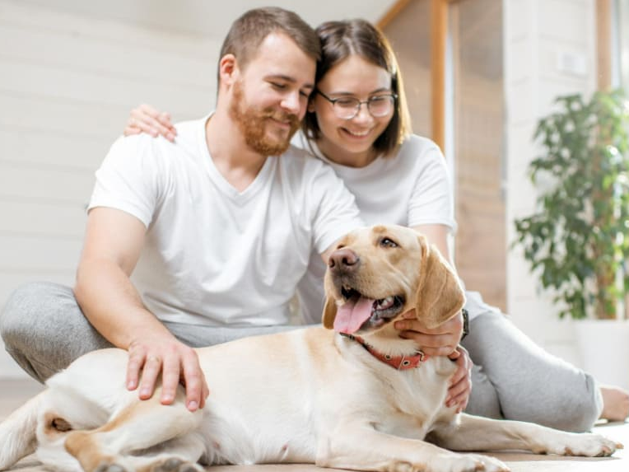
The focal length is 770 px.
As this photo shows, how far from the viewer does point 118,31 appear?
6526 millimetres

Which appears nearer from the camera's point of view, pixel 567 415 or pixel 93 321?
pixel 93 321

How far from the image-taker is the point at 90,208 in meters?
2.13

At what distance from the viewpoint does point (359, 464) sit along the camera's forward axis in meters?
1.60

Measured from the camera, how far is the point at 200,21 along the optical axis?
6.65 m

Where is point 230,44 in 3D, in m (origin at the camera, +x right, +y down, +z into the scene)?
(-0.27, -0.61, 2.49)

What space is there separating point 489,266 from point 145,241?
3.49 meters

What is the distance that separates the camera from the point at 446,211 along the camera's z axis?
8.36 feet

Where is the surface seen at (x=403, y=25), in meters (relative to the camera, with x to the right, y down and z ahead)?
(0.76, -1.79, 6.54)

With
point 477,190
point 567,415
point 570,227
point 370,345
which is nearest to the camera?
point 370,345

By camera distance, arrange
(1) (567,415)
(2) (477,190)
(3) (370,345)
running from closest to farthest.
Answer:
(3) (370,345) → (1) (567,415) → (2) (477,190)

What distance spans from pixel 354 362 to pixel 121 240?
27.8 inches

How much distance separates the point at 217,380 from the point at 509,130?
3.84m

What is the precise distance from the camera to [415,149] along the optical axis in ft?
8.77

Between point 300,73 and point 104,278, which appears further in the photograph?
point 300,73

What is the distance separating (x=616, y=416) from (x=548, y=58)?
9.83 ft

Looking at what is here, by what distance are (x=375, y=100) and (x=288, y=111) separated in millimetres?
279

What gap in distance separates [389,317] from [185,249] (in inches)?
30.9

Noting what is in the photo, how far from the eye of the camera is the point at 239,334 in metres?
2.27

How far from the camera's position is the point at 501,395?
232 cm

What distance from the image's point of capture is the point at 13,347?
209 cm

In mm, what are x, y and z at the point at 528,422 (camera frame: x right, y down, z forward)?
(606, 528, 2123)

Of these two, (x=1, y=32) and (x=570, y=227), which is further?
(x=1, y=32)
